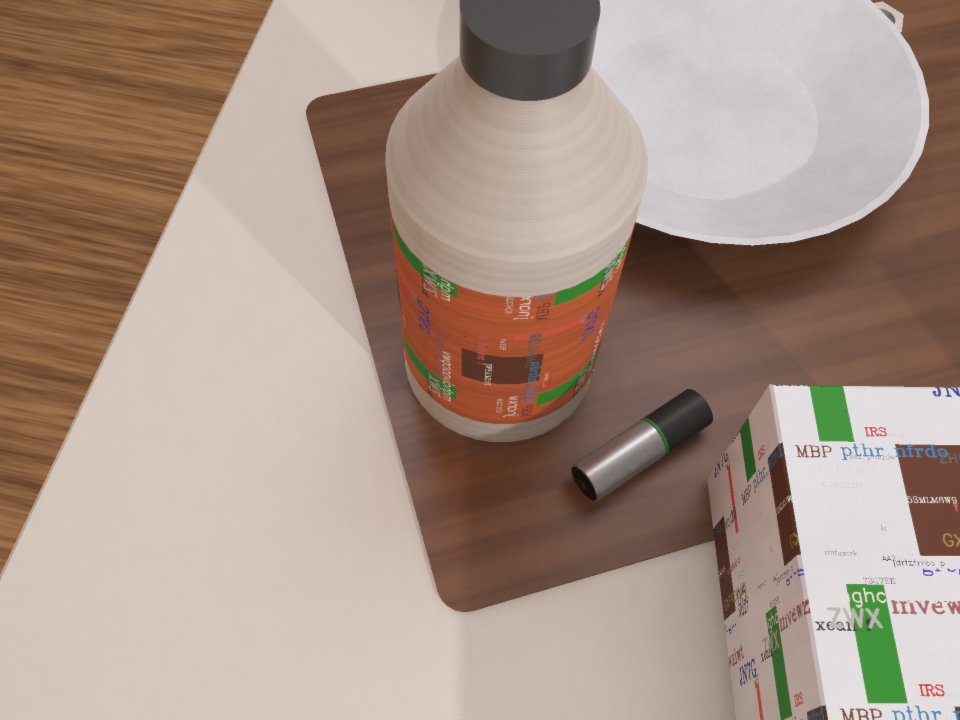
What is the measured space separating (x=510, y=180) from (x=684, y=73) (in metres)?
0.216

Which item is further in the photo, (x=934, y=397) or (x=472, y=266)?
(x=934, y=397)

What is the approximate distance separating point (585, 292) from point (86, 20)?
1.295 metres

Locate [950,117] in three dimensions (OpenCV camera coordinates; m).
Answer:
(0.199, -0.103, 0.394)

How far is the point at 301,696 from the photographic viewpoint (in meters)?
0.278

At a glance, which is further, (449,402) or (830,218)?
(830,218)

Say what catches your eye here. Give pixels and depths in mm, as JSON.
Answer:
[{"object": "bottle", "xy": [511, 218], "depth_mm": 218}]

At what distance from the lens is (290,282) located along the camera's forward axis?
1.142 feet

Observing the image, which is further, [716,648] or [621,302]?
[621,302]

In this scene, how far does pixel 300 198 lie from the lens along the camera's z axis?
1.204 ft

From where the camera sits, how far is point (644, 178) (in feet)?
0.770

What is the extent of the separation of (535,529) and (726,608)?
64 mm

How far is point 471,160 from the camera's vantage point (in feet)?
0.702

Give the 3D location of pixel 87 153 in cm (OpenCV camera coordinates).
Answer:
(-50.4, -26.5, 119.3)

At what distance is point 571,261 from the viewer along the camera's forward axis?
227 mm

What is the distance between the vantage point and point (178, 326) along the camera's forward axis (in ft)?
1.108

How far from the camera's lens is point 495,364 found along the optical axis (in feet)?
0.881

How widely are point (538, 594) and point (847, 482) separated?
10.4cm
